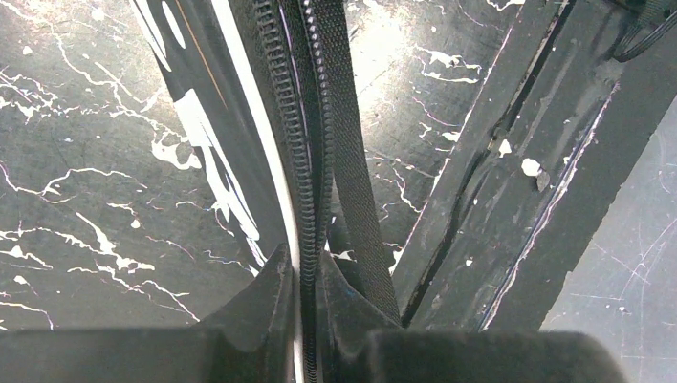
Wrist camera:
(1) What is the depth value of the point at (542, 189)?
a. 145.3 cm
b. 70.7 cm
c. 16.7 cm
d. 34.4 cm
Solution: d. 34.4 cm
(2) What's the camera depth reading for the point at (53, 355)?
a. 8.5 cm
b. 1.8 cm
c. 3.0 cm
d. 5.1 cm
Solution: c. 3.0 cm
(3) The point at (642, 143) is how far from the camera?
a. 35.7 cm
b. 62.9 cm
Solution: a. 35.7 cm
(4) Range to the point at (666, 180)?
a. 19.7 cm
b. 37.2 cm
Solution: b. 37.2 cm
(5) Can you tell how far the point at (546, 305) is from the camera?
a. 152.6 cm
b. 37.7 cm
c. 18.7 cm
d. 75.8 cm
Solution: b. 37.7 cm
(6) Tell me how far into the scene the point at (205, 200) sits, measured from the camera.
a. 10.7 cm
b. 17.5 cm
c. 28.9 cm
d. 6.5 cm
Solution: c. 28.9 cm
